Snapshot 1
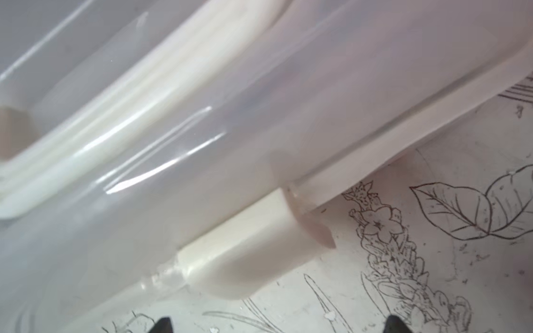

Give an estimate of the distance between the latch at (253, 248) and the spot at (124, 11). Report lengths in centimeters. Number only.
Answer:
8.2
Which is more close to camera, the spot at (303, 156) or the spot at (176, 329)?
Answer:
spot at (303, 156)
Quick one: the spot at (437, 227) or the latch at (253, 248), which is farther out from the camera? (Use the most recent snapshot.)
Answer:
spot at (437, 227)
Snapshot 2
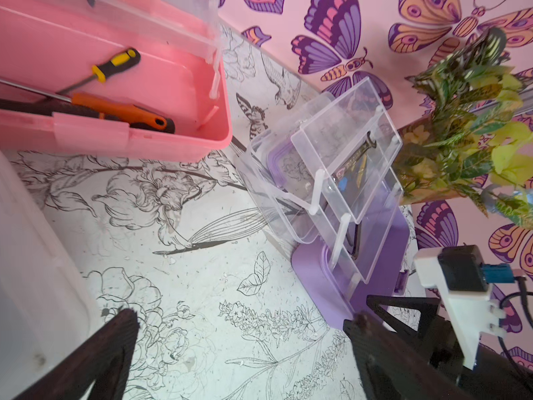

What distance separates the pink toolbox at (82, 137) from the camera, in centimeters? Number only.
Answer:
15.8
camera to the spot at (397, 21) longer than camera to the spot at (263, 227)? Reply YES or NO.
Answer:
YES
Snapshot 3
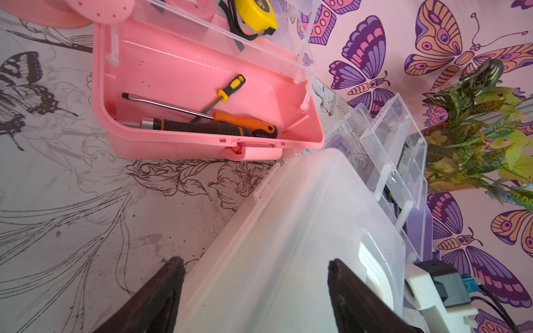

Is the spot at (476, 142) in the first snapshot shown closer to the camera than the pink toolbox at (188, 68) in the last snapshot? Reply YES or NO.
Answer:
YES
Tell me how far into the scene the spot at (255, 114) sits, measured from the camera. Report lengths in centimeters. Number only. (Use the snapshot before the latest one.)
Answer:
38.9
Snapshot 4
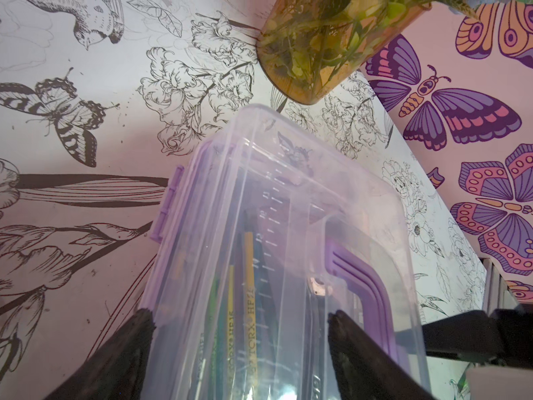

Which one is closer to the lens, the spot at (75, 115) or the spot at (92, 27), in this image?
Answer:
spot at (75, 115)
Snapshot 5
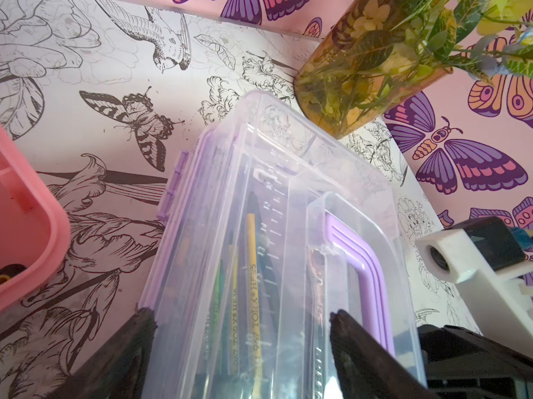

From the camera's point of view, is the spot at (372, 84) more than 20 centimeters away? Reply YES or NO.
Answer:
YES
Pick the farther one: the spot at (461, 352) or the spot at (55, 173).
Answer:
spot at (461, 352)
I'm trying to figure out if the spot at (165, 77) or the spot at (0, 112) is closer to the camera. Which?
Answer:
spot at (0, 112)
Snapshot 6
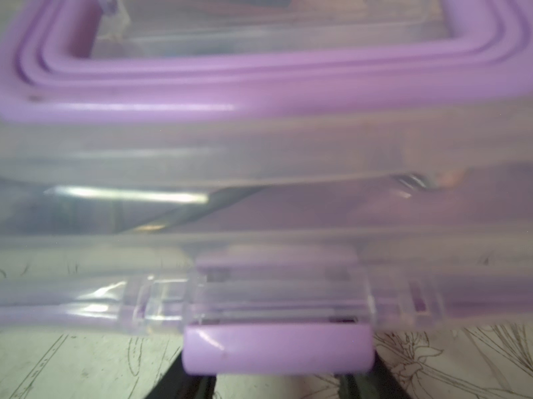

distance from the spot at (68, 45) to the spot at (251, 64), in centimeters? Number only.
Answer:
5.0
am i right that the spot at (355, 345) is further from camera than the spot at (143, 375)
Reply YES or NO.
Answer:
NO
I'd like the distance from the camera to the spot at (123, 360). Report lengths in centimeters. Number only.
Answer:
13.5
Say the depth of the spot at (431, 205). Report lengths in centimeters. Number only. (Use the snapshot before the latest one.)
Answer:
61.3
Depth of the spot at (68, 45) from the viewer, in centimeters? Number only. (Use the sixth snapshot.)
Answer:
6.1
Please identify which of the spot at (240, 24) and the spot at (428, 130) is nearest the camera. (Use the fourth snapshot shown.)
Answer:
spot at (240, 24)
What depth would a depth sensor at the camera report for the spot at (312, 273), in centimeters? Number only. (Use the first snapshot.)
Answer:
18.7
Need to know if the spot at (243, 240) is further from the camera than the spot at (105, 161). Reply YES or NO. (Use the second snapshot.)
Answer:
YES
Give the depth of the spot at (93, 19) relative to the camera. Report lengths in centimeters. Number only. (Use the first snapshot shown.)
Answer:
9.5
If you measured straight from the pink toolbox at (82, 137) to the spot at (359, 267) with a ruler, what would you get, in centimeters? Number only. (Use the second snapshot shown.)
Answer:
34.1
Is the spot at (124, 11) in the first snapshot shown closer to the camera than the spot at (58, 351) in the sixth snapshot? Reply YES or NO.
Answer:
YES
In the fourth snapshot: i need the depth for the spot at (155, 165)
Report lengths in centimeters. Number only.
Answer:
20.4
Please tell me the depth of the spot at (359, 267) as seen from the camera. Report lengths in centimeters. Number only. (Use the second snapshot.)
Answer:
32.4
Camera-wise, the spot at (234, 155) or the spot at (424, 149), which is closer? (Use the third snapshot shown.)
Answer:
spot at (234, 155)
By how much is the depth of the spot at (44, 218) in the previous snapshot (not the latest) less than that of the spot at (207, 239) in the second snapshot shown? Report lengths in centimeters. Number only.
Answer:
18.6
